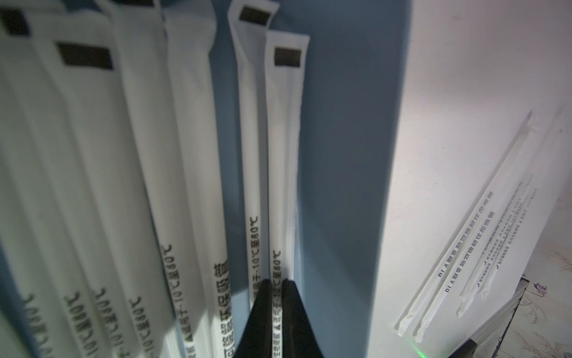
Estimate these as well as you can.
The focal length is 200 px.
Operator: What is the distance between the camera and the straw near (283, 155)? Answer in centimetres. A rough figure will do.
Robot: 8 centimetres from the camera.
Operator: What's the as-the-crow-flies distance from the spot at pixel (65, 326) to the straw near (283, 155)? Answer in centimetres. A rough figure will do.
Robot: Somewhere around 9 centimetres.
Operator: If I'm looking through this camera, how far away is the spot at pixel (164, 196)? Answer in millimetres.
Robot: Roughly 66 millimetres from the viewpoint.
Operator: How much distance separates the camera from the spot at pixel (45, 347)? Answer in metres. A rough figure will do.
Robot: The camera is 0.06 metres from the spot at pixel (45, 347).
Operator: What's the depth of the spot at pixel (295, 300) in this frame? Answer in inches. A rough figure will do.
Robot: Around 3 inches.
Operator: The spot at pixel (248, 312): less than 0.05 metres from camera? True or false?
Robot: false
